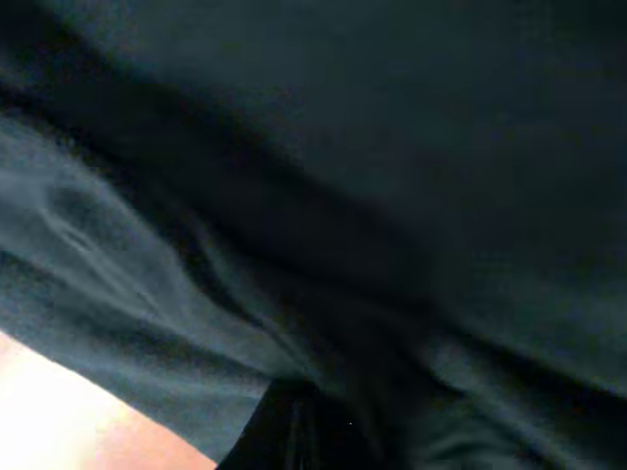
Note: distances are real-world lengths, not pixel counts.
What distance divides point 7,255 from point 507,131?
13.0cm

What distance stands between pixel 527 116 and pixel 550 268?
0.026 m

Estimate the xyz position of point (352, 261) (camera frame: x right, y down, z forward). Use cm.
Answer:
(0.8, 0.5, 8.6)

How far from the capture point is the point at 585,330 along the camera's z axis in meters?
0.075

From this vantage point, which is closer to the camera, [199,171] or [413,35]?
[413,35]

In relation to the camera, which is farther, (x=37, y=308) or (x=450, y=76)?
(x=37, y=308)

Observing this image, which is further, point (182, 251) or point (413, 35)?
point (182, 251)

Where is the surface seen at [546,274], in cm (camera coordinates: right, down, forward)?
(4.0, 0.7, 7.3)

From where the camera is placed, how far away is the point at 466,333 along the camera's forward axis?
0.084 m

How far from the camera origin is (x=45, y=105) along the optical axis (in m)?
0.097

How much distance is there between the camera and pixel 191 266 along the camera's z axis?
95mm

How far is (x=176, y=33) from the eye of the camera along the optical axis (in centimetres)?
7.8

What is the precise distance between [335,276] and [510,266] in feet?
0.109

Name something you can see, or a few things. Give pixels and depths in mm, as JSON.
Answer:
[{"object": "shirt", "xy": [410, 196], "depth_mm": 75}]

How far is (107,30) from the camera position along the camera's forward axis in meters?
0.083

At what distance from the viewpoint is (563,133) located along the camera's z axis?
6.2 centimetres

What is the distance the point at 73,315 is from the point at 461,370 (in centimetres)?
10.2

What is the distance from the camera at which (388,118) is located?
0.070 meters
